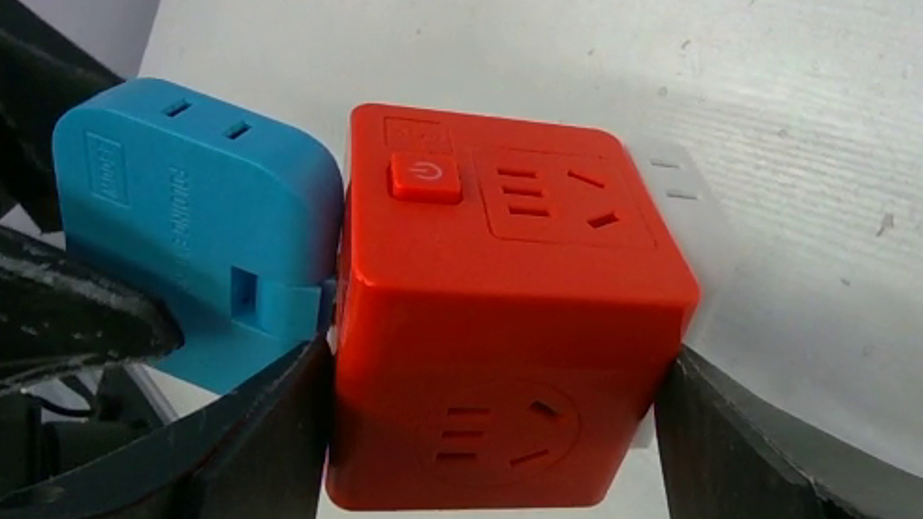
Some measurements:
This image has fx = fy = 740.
- From the camera's view, which side of the red cube socket should you push, right or left, to slide it away from the blue plug?
- left
- In a top-to-bottom list of what's in the photo, would the red cube socket be placed ahead of the blue plug?
- no
- Suppose someone pokes the blue plug so it slides left in the picture; does it go toward the centre or away from the centre of the frame?
- away from the centre
